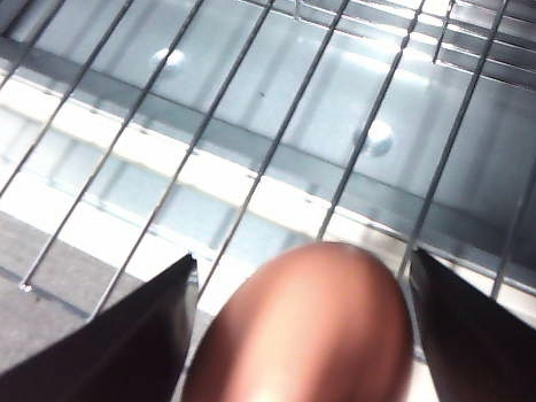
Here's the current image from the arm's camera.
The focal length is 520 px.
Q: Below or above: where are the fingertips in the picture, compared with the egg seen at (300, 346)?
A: Above
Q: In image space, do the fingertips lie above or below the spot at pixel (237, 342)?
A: Above
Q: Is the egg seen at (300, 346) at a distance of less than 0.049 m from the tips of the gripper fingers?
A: Yes
